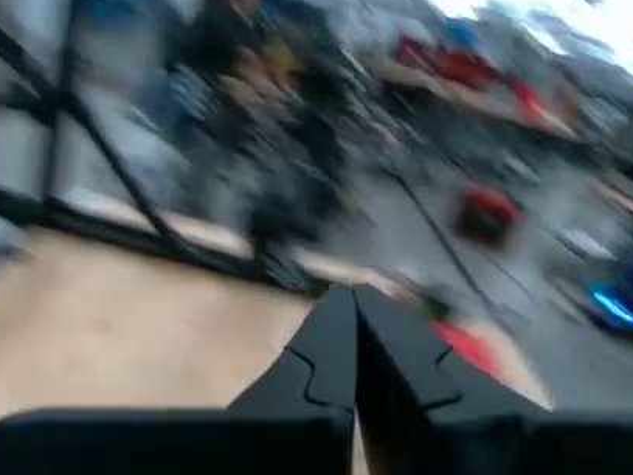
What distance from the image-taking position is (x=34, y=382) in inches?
20.69

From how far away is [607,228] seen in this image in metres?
3.370

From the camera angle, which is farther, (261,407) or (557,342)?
(557,342)

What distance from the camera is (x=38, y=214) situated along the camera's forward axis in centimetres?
80.6

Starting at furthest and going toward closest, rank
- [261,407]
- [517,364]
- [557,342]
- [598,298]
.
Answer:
1. [598,298]
2. [557,342]
3. [517,364]
4. [261,407]

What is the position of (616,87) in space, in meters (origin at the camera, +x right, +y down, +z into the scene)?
(2.392, -1.195, 3.998)

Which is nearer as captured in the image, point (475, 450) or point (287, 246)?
point (475, 450)

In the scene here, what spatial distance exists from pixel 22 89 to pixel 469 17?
3.853 m

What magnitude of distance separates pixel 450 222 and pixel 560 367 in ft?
5.342

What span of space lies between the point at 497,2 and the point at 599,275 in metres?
2.198

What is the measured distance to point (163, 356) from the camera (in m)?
0.624

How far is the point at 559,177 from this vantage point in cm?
423.7

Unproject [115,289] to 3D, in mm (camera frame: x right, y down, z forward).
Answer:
(-286, 73, 707)

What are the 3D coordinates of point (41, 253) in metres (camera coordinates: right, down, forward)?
(-0.404, 0.024, 0.722)

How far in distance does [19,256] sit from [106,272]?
0.390 feet

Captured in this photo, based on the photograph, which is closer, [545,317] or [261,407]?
[261,407]

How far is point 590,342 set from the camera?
283.6 cm

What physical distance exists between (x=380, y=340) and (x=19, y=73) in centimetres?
85.0

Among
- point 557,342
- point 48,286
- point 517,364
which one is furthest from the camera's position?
point 557,342

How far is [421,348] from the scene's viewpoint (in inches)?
2.91

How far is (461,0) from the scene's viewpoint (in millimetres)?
3863

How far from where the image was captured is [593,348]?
109.90 inches

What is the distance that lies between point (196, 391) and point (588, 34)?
4.401 m
